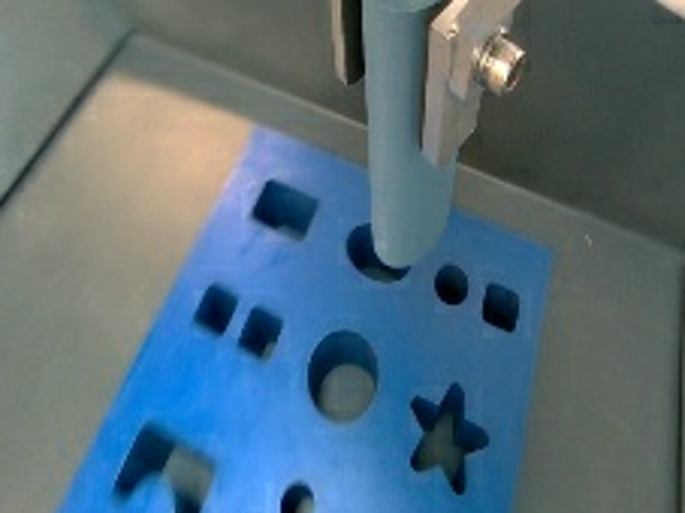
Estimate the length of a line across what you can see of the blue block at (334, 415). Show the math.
Actual span ~ 22.7 cm
Endpoints: (150, 336), (513, 493)
Span in pixels = sqrt((513 - 150)**2 + (493 - 336)**2) = 395 px
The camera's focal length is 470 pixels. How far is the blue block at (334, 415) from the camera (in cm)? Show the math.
Depth = focal length * actual span / span in pixels = 470 * 22.7 / 395 = 27.0 cm
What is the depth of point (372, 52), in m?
0.125
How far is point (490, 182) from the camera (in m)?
0.404
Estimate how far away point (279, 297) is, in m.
0.305
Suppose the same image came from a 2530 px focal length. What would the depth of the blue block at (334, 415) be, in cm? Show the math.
Depth = focal length * actual span / span in pixels = 2530 * 22.7 / 395 = 145.4 cm
